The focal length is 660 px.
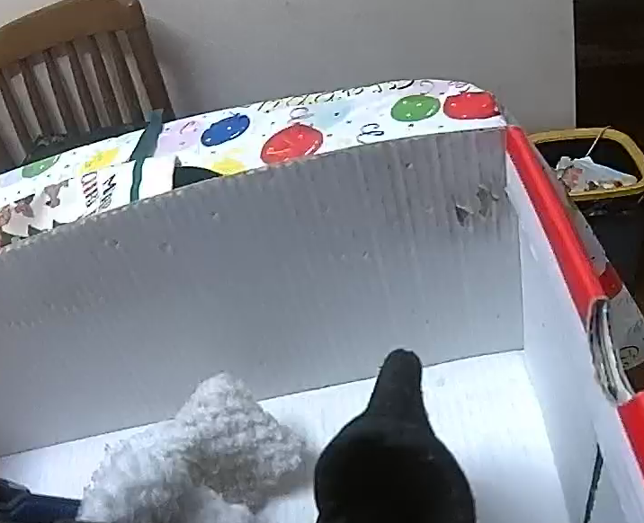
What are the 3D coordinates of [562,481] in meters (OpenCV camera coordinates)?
(0.085, 0.077, 0.218)

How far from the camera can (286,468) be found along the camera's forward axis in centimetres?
23.6

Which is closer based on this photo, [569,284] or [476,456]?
[569,284]

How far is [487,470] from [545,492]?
0.93 inches

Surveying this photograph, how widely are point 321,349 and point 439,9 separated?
1022 millimetres

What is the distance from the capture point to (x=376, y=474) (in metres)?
0.122

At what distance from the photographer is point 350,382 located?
27.9cm

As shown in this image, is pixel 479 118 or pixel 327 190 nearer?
pixel 327 190

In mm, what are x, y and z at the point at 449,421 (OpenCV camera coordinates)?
(49, 62, 253)

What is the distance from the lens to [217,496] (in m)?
0.223

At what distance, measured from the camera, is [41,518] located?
182mm

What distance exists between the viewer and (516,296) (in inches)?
9.92

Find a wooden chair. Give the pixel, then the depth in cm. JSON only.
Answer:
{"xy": [67, 66], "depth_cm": 117.8}

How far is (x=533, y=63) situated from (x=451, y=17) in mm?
184

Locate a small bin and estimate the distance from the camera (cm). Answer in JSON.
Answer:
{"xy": [602, 164], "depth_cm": 122.8}

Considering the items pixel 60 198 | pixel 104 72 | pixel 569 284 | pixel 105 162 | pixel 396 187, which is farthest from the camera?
pixel 104 72

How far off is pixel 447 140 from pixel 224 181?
74 millimetres

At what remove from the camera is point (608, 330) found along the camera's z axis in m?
0.143

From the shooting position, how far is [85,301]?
0.251 metres
